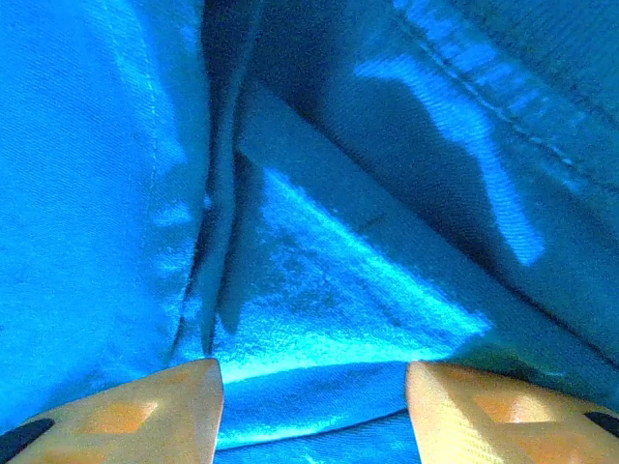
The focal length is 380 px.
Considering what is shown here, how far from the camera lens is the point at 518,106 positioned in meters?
0.061

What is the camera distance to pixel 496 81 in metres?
0.061

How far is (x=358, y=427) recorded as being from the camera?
0.331 feet

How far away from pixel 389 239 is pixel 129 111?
58 mm

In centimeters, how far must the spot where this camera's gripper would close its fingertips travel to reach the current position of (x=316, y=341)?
1.3

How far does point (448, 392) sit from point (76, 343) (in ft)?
0.334

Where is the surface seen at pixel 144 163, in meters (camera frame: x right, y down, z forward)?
(-0.036, -0.015, 0.081)

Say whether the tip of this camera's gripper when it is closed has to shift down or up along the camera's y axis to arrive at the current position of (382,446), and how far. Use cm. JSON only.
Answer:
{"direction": "down", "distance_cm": 2.2}

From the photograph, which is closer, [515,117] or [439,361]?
[515,117]

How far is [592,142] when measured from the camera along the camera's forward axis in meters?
0.060

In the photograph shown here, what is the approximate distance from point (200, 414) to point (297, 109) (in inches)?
2.50

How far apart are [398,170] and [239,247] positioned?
0.126 ft

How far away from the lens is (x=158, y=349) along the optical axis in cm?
10.1

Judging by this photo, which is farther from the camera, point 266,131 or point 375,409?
point 375,409

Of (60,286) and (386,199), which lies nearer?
(386,199)

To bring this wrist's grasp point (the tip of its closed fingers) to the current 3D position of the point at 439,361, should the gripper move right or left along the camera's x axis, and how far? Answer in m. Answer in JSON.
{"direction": "right", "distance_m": 0.027}

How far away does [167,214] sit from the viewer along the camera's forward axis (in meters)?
0.082

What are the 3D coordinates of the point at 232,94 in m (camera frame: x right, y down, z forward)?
(-0.015, -0.025, 0.069)

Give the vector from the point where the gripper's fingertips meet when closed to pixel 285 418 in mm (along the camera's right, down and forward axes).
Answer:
(-8, 15, 8)

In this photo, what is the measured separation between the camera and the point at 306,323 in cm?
8.4

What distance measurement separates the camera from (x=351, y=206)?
0.073 m

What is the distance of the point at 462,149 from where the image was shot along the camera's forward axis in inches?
2.64

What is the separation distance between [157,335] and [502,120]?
94 millimetres

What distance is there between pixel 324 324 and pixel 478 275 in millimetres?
33

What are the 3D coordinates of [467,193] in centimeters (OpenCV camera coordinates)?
(2.9, -0.7, 7.0)
